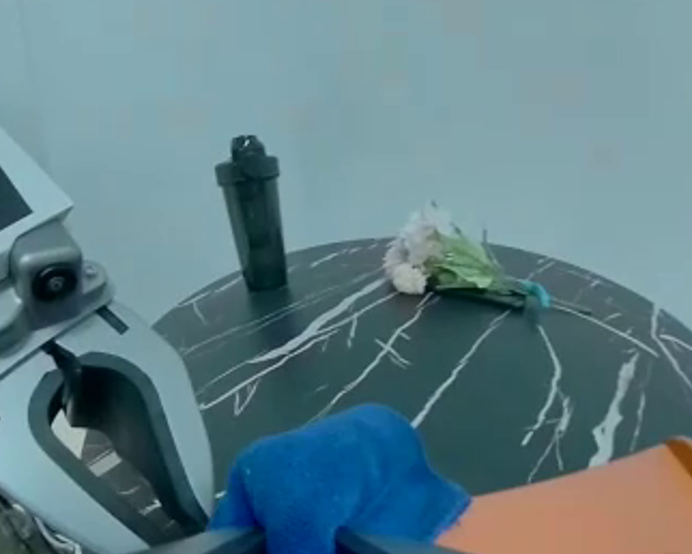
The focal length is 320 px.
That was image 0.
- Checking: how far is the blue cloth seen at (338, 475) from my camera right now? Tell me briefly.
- 3.7 inches, roughly.
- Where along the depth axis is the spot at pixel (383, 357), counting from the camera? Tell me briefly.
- About 12.6 inches from the camera.
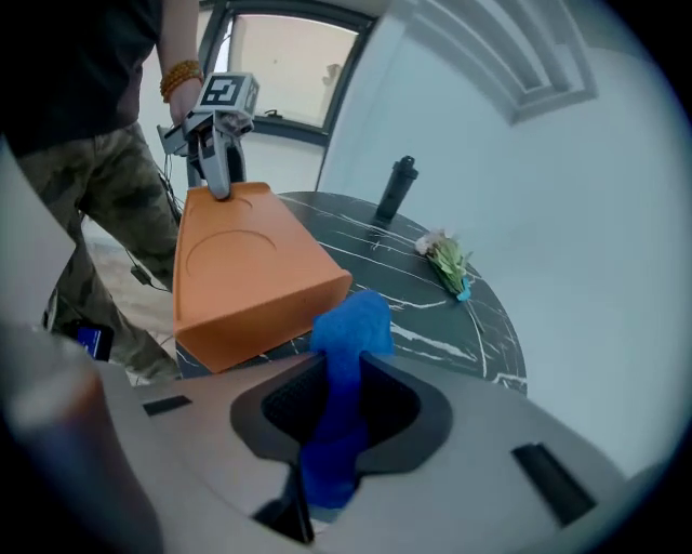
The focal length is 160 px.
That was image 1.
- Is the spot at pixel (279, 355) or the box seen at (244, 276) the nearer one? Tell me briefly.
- The box seen at (244, 276) is nearer.
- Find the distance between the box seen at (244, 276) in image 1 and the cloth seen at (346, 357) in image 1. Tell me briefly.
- Straight line: 3.8 inches.
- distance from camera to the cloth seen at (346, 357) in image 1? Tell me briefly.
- Looks like 3.8 inches.
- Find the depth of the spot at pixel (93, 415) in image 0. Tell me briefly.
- Roughly 5.4 inches from the viewpoint.
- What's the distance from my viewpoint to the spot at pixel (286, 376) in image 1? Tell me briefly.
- 2.8 inches from the camera.
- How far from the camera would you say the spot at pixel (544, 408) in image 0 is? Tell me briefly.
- Estimated at 9.7 inches.
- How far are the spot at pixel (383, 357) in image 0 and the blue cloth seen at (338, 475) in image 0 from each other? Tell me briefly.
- approx 9.1 inches
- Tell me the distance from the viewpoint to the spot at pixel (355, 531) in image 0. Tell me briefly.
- It's roughly 3.2 inches from the lens.
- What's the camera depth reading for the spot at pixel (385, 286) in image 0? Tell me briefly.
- Roughly 19.2 inches from the viewpoint.
